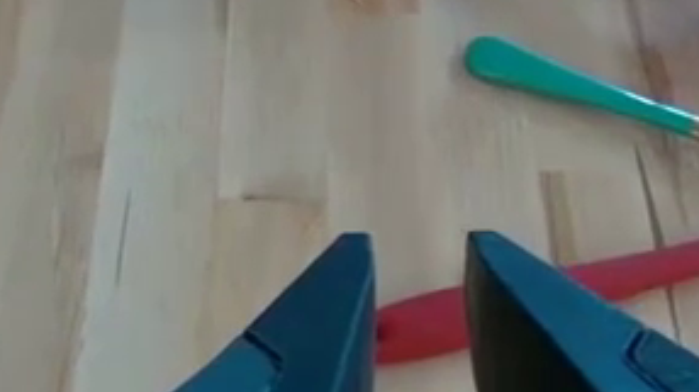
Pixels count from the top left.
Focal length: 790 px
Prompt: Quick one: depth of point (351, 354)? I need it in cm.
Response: 7.3

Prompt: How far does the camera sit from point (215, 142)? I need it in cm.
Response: 32.4

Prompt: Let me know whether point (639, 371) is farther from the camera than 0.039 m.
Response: yep

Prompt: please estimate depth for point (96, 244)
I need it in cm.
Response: 30.4

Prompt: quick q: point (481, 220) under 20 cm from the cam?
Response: nope

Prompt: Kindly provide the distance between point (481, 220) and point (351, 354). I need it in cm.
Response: 24.9

